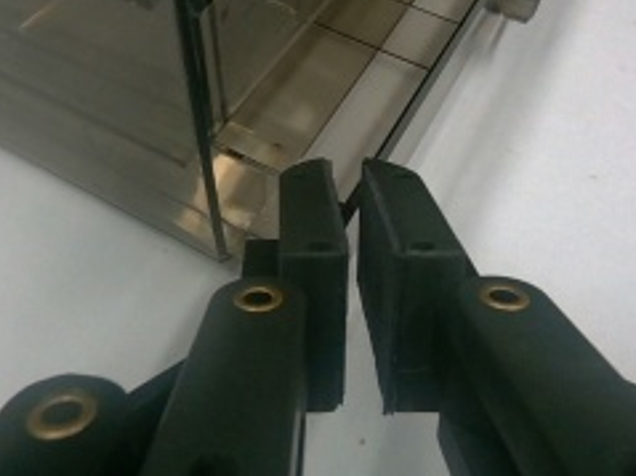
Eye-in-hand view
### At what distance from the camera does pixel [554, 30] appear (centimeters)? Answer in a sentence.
The distance between the lens and pixel [554, 30] is 18.4 centimeters.

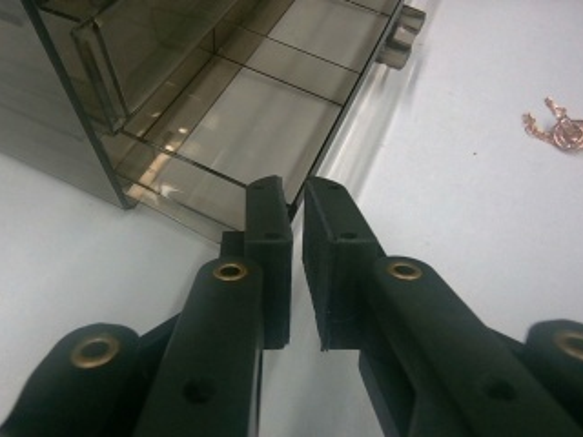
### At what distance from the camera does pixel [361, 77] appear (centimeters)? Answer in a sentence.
The distance between the lens and pixel [361, 77] is 17.7 centimeters.

